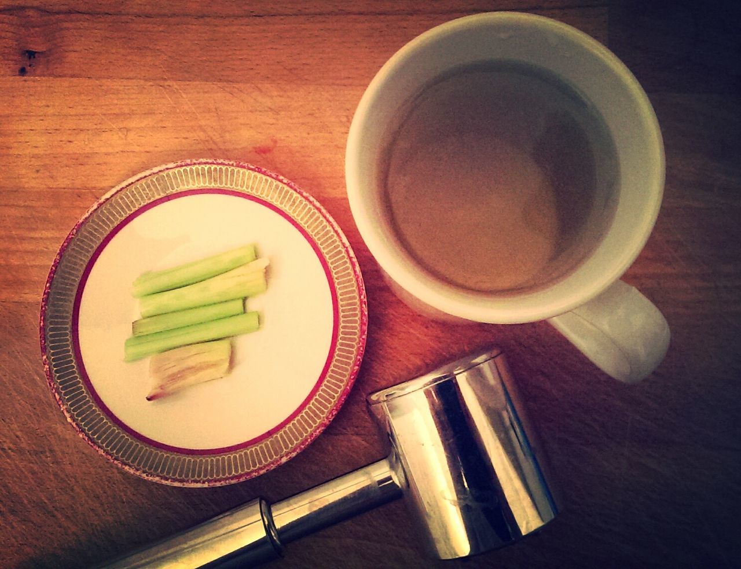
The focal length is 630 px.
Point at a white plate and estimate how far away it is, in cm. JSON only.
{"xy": [263, 360], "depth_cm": 23.3}
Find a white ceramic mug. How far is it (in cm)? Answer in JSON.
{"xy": [630, 228], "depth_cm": 16.1}
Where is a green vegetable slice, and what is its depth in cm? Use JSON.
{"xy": [192, 271], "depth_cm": 23.7}
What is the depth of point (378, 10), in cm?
23.9
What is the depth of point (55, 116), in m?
0.246
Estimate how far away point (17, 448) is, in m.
0.244
